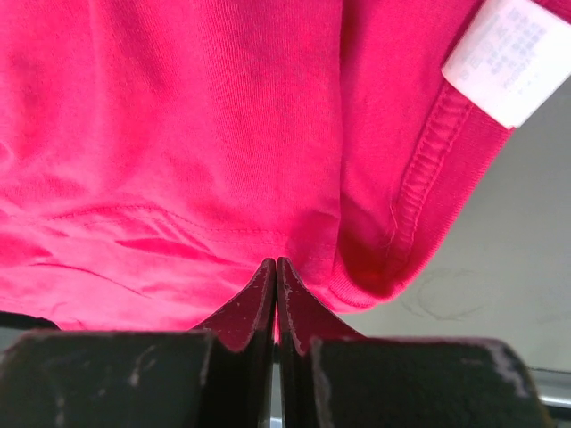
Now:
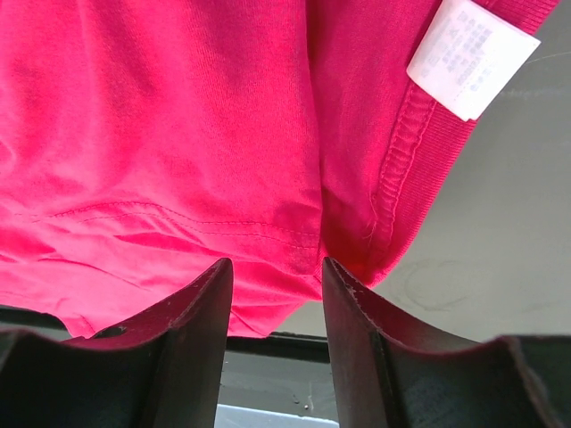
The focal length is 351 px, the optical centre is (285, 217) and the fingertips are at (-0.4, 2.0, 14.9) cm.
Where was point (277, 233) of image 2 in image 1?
[291, 243]
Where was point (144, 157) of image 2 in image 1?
[151, 159]
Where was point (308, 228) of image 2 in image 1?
[325, 238]
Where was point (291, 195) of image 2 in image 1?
[308, 203]
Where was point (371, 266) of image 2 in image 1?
[388, 276]
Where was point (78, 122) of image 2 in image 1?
[82, 121]
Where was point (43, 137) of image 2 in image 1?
[43, 136]
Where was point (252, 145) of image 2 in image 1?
[271, 150]
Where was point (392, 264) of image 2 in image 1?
[412, 275]
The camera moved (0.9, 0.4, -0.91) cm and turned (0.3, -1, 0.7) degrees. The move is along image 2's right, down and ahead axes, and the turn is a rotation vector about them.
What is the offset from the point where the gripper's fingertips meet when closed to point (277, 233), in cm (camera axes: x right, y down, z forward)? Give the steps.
In image 1: (291, 243)
Lens distortion: small
Without the rotation = (291, 243) rotated by (-0.3, 1, -0.7) degrees = (297, 245)
Parallax in x = 297 - 277 = 20 px
Pixels from centre = 297 - 285 = 12 px
Depth = (focal length × move right - pixels from centre × move ahead) / parallax = (351 × 0.9 - 12 × (-0.91)) / 20 = (315.9 - (-10.92)) / 20 = 326.82 / 20 = 16.3 cm
Right of the camera = (x - centre x) × depth / focal length = (277 - 285) × 16.3 / 351 = -0.4 cm
Down from the camera = (y - centre y) × depth / focal length = (233 - 217) × 16.3 / 351 = 0.7 cm
Offset = (right, down, depth) - fingertips = (-0.4, 0.7, 16.3) - (-0.4, 2.0, 14.9) = (0.0, -1.3, 1.4) cm
Between the fingers? no
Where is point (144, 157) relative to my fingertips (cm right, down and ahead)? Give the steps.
In image 1: (151, 159)
Lens distortion: small
Without the rotation = (151, 159) rotated by (-0.3, 1, -0.7) degrees = (157, 163)
Parallax in x = 157 - 144 = 13 px
Pixels from centre = 157 - 285 = -128 px
Depth = (focal length × move right - pixels from centre × move ahead) / parallax = (351 × 0.9 - (-128) × (-0.91)) / 13 = (315.9 - 116.48) / 13 = 199.42 / 13 = 15.3 cm
Right of the camera = (x - centre x) × depth / focal length = (144 - 285) × 15.3 / 351 = -6.1 cm
Down from the camera = (y - centre y) × depth / focal length = (157 - 217) × 15.3 / 351 = -2.6 cm
Offset = (right, down, depth) - fingertips = (-6.1, -2.6, 15.3) - (-0.4, 2.0, 14.9) = (-5.7, -4.6, 0.4) cm
Between the fingers? no
